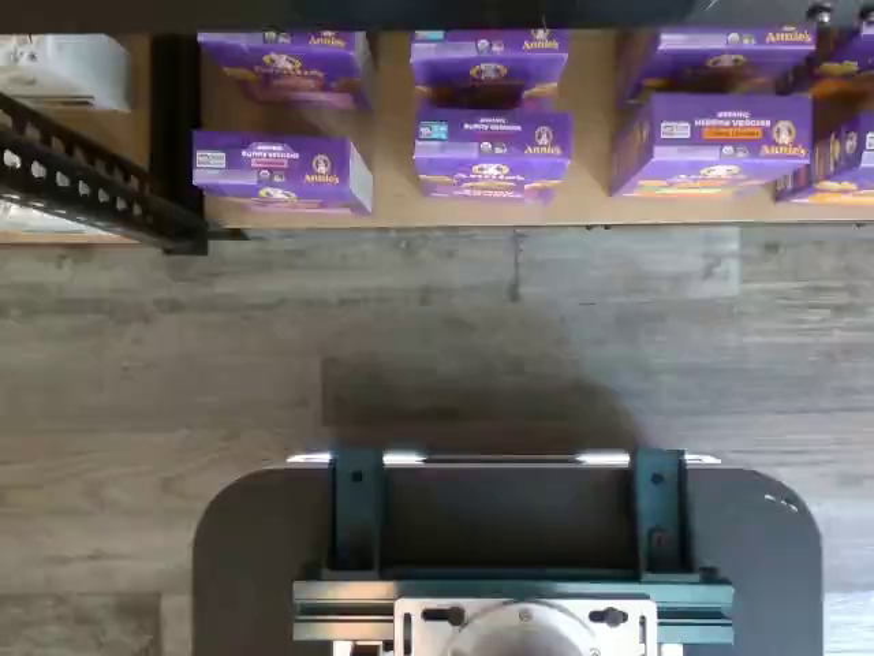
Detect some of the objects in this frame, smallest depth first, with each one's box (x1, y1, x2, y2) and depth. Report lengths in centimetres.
- black metal shelf frame: [0, 37, 208, 254], 64.5 cm
- purple Annie's box: [612, 93, 813, 198], 72.6 cm
- purple Annie's box: [414, 108, 572, 204], 73.2 cm
- purple Annie's box: [193, 131, 373, 213], 73.7 cm
- purple Annie's box: [411, 29, 568, 109], 76.0 cm
- purple Annie's box: [776, 112, 874, 205], 76.7 cm
- purple Annie's box: [617, 26, 815, 105], 77.2 cm
- purple Annie's box: [198, 31, 371, 108], 79.4 cm
- white package: [0, 34, 130, 112], 80.2 cm
- purple Annie's box: [784, 22, 874, 100], 81.5 cm
- white package: [0, 201, 111, 235], 88.1 cm

